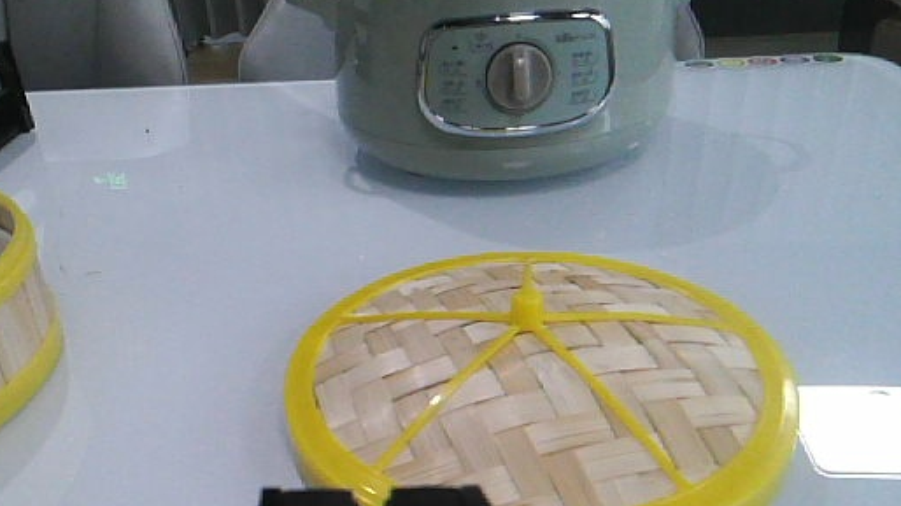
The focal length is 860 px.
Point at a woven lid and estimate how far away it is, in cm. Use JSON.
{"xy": [616, 405], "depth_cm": 33.7}
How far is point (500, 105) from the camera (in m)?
0.533
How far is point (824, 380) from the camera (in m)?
0.392
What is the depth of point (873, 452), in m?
0.351
